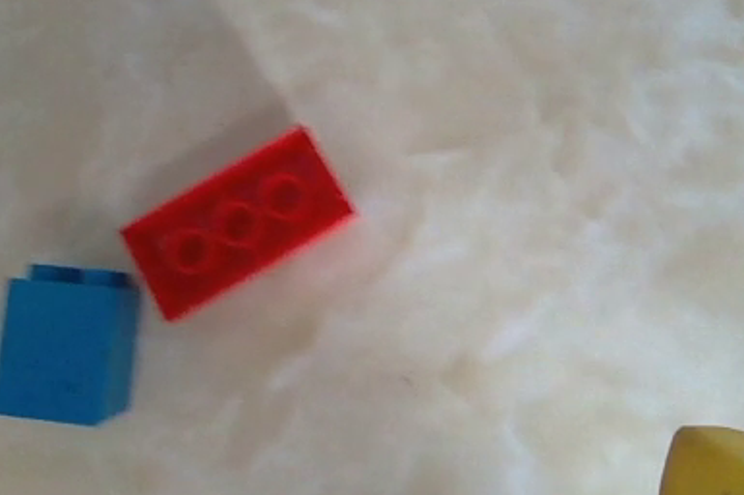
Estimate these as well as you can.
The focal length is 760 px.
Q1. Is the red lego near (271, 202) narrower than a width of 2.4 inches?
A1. yes

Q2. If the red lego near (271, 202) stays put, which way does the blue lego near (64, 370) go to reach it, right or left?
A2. right

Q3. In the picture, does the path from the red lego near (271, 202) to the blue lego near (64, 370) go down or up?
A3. down

